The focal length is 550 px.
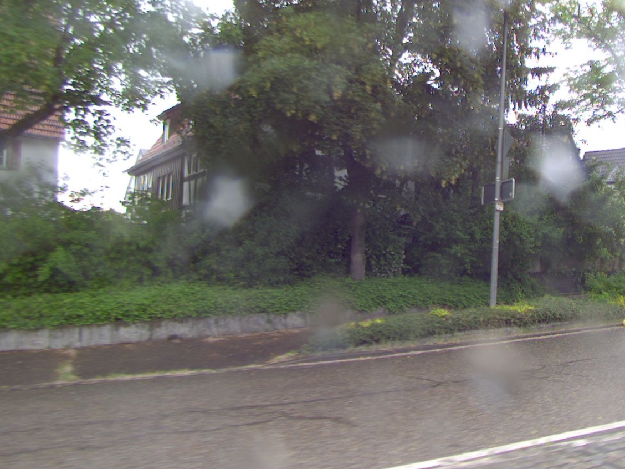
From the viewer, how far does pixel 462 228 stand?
1593 cm

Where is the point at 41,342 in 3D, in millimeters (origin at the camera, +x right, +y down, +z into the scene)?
(-4739, 1857, 10295)

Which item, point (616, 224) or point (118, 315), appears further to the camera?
point (616, 224)

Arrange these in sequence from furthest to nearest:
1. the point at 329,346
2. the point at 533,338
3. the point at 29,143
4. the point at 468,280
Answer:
the point at 29,143
the point at 468,280
the point at 533,338
the point at 329,346

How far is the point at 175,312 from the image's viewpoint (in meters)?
11.3

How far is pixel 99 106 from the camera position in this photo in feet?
39.5

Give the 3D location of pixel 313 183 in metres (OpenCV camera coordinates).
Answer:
(0.07, -1.13, 12.78)

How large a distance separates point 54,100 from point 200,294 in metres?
4.67

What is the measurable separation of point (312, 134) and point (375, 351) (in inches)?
167

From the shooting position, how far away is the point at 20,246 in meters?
11.2

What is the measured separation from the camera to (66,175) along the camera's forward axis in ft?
38.9

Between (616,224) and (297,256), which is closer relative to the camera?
(297,256)

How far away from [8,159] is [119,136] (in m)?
10.1

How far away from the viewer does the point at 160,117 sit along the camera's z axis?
14.3m

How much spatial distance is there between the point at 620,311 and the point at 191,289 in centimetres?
1095

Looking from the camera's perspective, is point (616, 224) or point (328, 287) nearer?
point (328, 287)

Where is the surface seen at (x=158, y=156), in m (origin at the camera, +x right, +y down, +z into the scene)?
(-5.74, -2.84, 21.82)

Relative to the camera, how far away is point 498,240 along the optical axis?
15627 mm

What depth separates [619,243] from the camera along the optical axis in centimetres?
1745

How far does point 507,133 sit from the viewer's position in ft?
41.3

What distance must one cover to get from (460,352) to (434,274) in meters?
5.04

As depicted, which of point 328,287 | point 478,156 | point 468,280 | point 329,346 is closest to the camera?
point 329,346

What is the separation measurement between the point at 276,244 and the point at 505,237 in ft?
24.0
